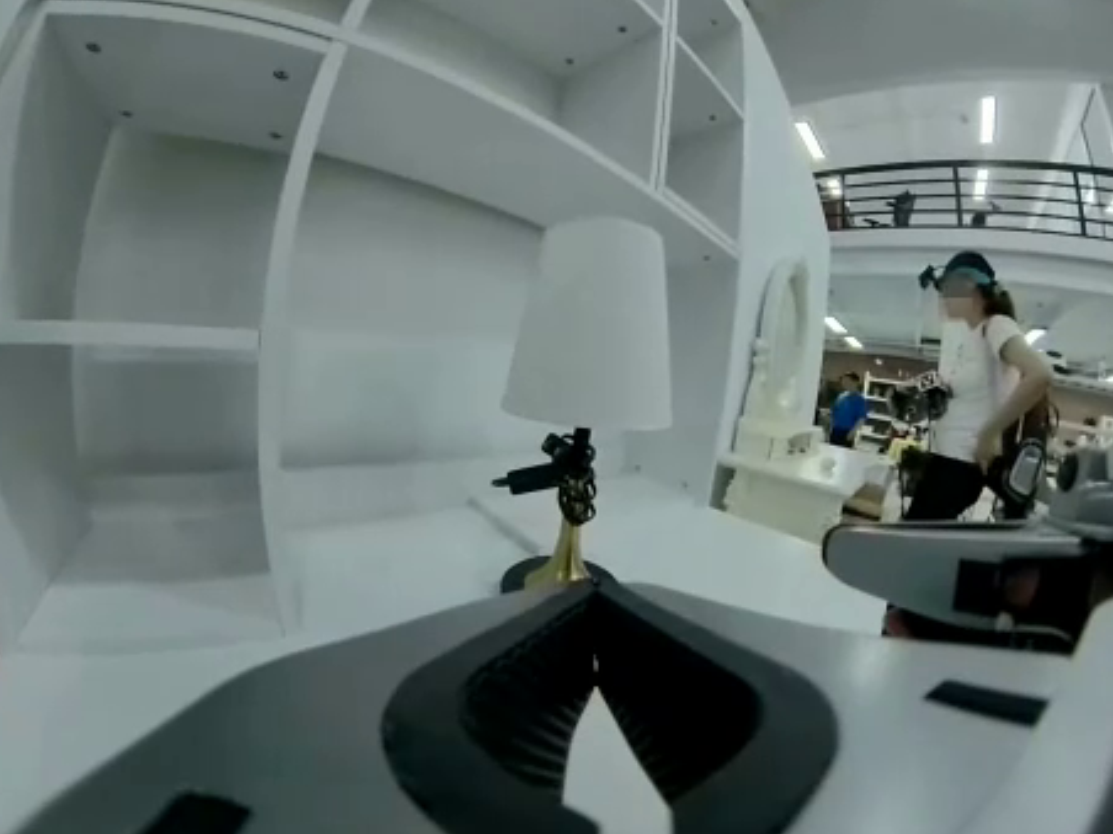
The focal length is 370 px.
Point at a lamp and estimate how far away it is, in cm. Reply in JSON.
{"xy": [589, 362], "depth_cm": 28.7}
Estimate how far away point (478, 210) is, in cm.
57.1
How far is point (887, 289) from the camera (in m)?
3.919
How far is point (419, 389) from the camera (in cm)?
55.4
